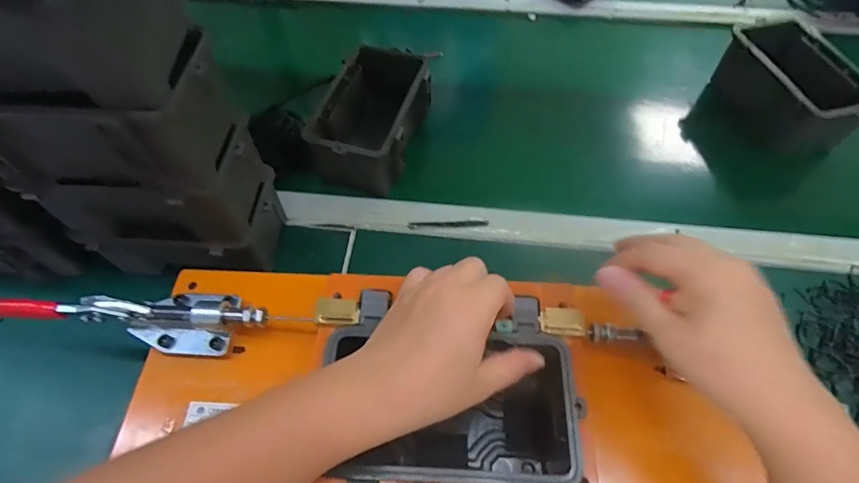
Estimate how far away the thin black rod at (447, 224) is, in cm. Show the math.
Edges: (407, 225), (488, 223)
True size: about 9.2 cm
Size in the image = sqrt((488 - 407)^2 + (225 - 223)^2) = 81 px
Focal length: about 460 px
Distance from the camera = focal length * true size / size in the image = 460 * 9.2 / 81 = 52.2 cm
